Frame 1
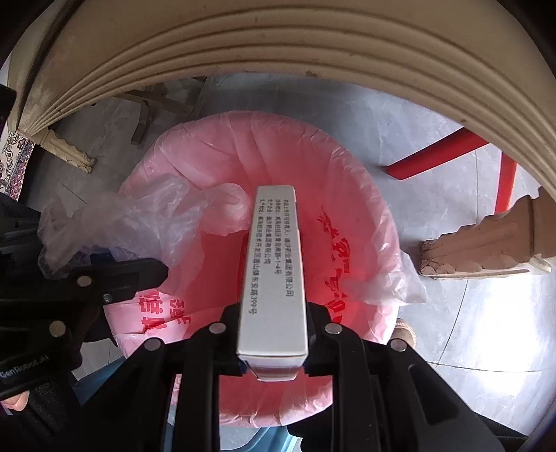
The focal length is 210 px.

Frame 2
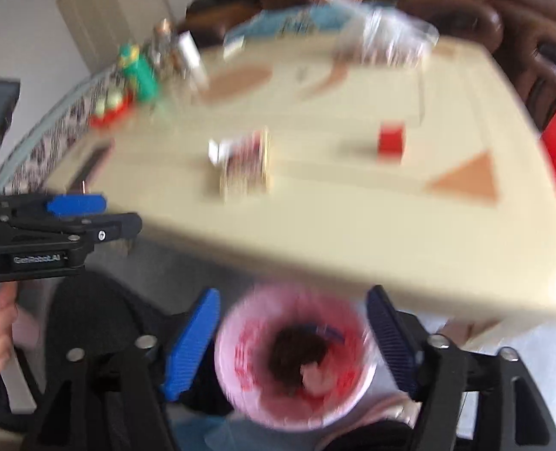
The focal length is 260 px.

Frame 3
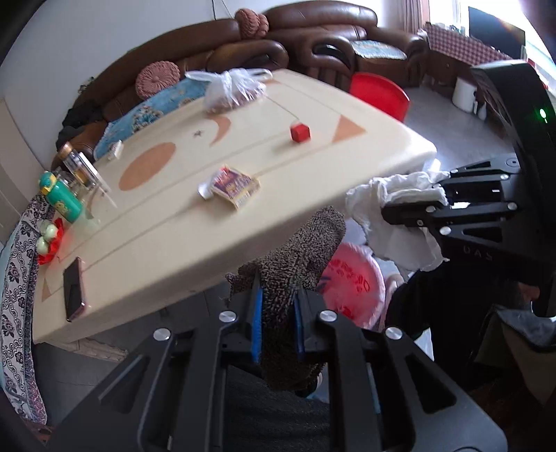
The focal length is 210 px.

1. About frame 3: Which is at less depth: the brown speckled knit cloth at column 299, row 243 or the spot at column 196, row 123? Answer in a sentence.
Out of the brown speckled knit cloth at column 299, row 243 and the spot at column 196, row 123, closest to the camera is the brown speckled knit cloth at column 299, row 243.
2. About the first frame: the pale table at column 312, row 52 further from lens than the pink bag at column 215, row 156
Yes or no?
no
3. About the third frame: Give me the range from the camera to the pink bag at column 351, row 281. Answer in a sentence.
Relative to the camera, the pink bag at column 351, row 281 sits at a depth of 0.55 m.
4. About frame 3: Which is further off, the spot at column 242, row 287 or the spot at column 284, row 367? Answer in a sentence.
Of the two, the spot at column 242, row 287 and the spot at column 284, row 367, the farther is the spot at column 242, row 287.
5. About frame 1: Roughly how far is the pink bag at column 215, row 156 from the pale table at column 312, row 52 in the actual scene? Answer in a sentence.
In the real scene, the pink bag at column 215, row 156 and the pale table at column 312, row 52 are separated by 0.16 m, point to point.
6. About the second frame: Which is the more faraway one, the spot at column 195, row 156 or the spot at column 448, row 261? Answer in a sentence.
Of the two, the spot at column 195, row 156 and the spot at column 448, row 261, the farther is the spot at column 195, row 156.
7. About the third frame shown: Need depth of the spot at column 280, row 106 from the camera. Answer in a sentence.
From where the picture was taken, the spot at column 280, row 106 is about 0.55 m away.
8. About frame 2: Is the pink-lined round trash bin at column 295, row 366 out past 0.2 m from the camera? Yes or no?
yes
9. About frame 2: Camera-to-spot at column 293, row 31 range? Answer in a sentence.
The camera depth at the spot at column 293, row 31 is 1.03 m.
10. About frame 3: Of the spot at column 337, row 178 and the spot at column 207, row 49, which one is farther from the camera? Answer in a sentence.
Given the spot at column 207, row 49 and the spot at column 337, row 178, the farther one from the lens is the spot at column 207, row 49.
